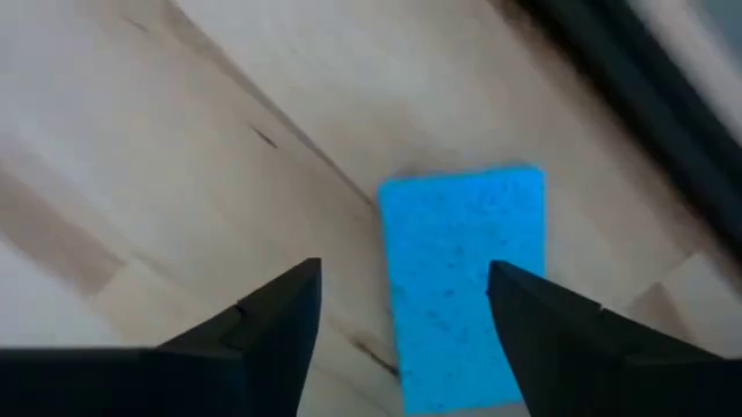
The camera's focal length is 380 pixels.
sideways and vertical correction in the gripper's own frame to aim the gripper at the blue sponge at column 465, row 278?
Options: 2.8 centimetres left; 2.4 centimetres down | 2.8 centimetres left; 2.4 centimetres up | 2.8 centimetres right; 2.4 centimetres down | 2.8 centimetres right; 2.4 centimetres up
2.8 centimetres right; 2.4 centimetres down
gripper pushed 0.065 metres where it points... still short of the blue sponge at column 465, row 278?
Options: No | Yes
No
